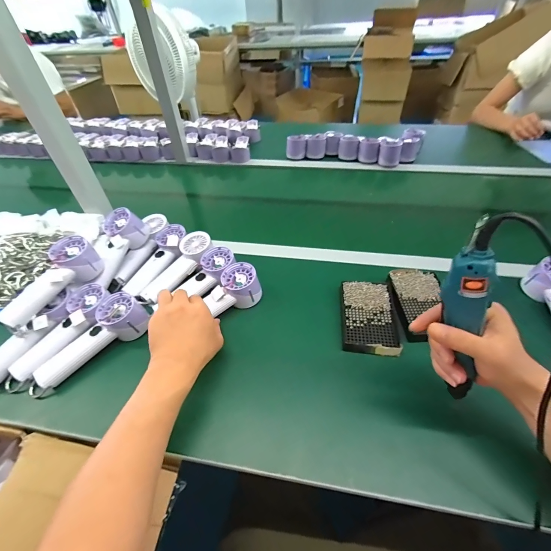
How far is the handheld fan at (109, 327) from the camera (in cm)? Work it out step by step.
Opposite edges: (137, 297), (36, 398)
Physical size parallel to the image plane ≈ 23.1 cm
Apparent size = sqrt((137 - 36)^2 + (398 - 297)^2) = 143 px
Focal length ≈ 290 px
Depth = focal length * physical size / apparent size = 290 * 23.1 / 143 = 46.8 cm
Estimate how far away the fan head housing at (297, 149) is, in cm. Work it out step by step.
Opposite edges: (296, 135), (296, 160)
Physical size parallel to the image plane ≈ 8.7 cm
Apparent size = 160 - 135 = 25 px
Depth = focal length * physical size / apparent size = 290 * 8.7 / 25 = 100.9 cm
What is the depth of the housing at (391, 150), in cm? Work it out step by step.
Opposite edges: (391, 138), (387, 167)
Physical size parallel to the image plane ≈ 9.5 cm
Apparent size = sqrt((391 - 387)^2 + (167 - 138)^2) = 29 px
Depth = focal length * physical size / apparent size = 290 * 9.5 / 29 = 95.0 cm
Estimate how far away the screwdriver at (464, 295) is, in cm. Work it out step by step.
Opposite edges: (486, 214), (454, 398)
Physical size parallel to the image plane ≈ 20.2 cm
Apparent size = sqrt((486 - 454)^2 + (398 - 214)^2) = 187 px
Depth = focal length * physical size / apparent size = 290 * 20.2 / 187 = 31.3 cm
